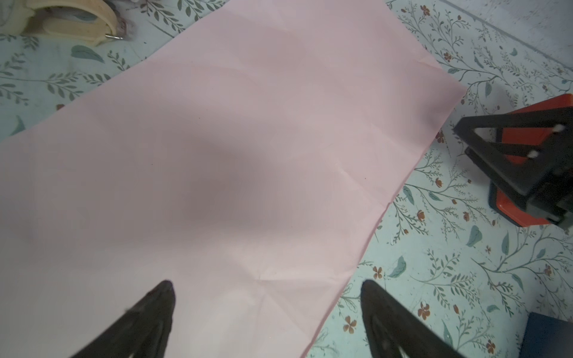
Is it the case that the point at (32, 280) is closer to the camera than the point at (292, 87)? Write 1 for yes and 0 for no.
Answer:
1
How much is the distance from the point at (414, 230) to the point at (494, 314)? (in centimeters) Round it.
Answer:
Around 14 cm, point to point.
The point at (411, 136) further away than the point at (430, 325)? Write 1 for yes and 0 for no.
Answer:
1
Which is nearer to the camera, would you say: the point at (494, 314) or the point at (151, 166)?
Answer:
Pretty sure it's the point at (151, 166).
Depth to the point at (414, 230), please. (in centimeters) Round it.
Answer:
About 23 cm from the camera.
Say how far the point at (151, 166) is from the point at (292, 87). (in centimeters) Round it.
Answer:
That's roughly 15 cm.
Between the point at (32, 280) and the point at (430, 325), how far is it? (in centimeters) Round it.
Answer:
Estimated: 35 cm.
